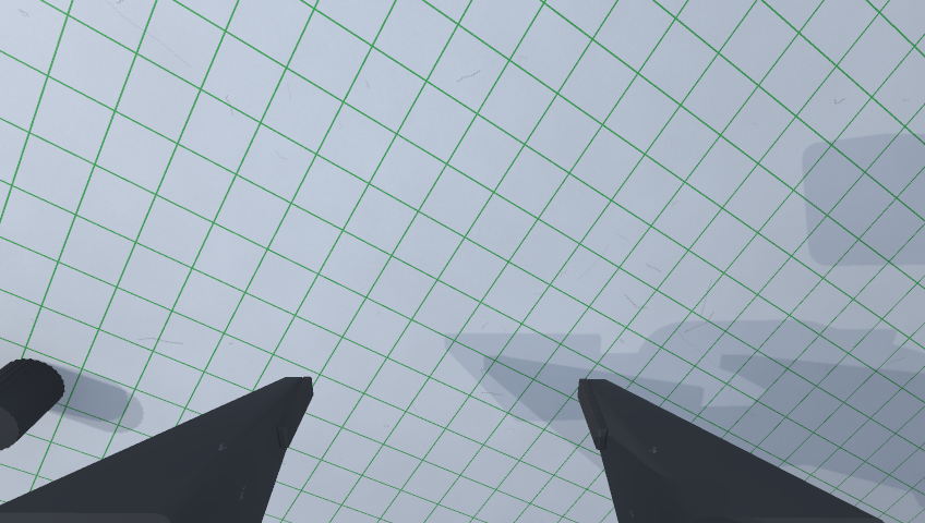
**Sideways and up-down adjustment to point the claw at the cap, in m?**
Left 0.128 m; down 0.018 m.

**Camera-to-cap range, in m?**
0.150 m.

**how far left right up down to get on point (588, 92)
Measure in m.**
Right 0.041 m; up 0.069 m.

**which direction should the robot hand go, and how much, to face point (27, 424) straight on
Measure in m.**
Left 0.127 m; down 0.026 m.

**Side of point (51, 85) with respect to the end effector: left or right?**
Left.

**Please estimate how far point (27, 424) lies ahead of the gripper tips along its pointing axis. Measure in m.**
0.018 m.

